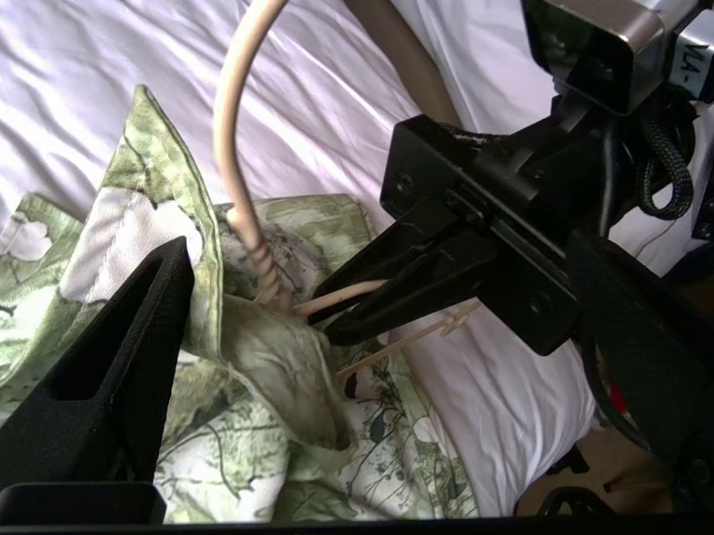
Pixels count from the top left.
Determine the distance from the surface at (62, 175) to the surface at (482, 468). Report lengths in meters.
0.419 m

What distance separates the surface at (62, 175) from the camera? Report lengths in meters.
0.350 m

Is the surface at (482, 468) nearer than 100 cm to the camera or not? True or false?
True

